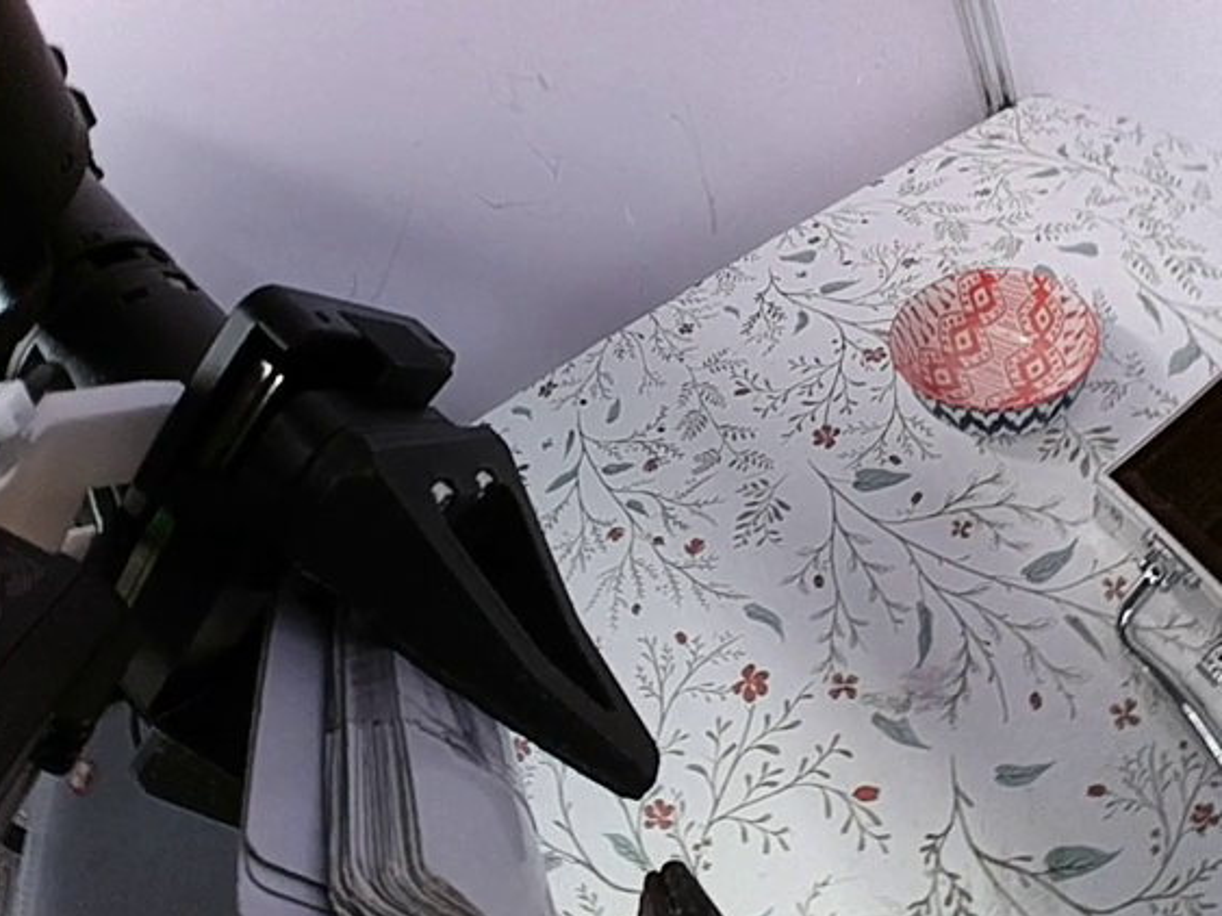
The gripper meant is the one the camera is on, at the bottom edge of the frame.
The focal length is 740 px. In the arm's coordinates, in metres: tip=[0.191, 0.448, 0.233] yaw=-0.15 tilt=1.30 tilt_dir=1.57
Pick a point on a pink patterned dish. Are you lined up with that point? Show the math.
Pink patterned dish: pixel (997, 346)
Where the gripper would land if it went straight down: (541, 896)
Offset right in the picture ≈ 0.201 m
Offset up in the picture ≈ 0.300 m
Picture right, in the arm's axes = (cos(yaw), sin(yaw)) = (cos(-0.15), sin(-0.15)) = (0.989, -0.149)
Picture up, in the arm's axes = (-sin(yaw), cos(yaw)) = (0.149, 0.989)
Move = offset right × picture right + offset up × picture up = 0.201 × (0.989, -0.149) + 0.300 × (0.149, 0.989) = (0.243, 0.267) m
Target = tip + move = (0.191, 0.448) + (0.243, 0.267) = (0.434, 0.715) m
Length of the move = √(0.243² + 0.267²) = 0.361 m
Lined up (within 0.02 m)? 0.361 ≥ 0.02, so no
